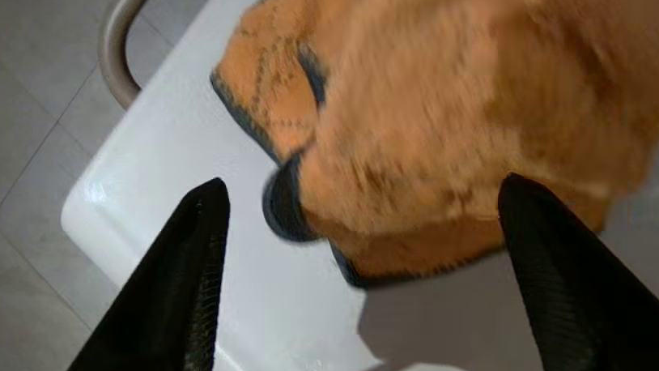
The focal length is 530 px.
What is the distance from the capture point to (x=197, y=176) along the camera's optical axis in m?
0.207

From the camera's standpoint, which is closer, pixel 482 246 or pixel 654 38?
pixel 654 38

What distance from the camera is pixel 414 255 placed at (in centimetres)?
17.2

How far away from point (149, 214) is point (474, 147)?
0.465 feet

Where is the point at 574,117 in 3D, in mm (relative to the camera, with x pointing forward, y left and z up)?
(127, -58, 16)

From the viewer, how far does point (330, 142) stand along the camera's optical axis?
124mm

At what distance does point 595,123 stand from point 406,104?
0.048 meters

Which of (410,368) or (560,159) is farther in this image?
(410,368)

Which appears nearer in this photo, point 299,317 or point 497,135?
point 497,135

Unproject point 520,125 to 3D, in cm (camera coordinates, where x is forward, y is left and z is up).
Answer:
(12.4, -4.5, 1.4)

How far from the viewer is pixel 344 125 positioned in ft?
0.400

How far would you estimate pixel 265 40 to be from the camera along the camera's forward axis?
0.580ft

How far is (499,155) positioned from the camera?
0.127 metres

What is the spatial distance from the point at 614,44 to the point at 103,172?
18.9cm

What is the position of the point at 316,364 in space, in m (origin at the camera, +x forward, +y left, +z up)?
(0.200, 0.005, -0.070)

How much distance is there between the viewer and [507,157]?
12.8 cm

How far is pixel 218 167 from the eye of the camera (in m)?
0.205

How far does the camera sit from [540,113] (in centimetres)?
12.4

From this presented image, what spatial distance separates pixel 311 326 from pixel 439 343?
4.8 centimetres

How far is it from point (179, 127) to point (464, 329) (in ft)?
0.437

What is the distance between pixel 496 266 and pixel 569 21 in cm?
9.1
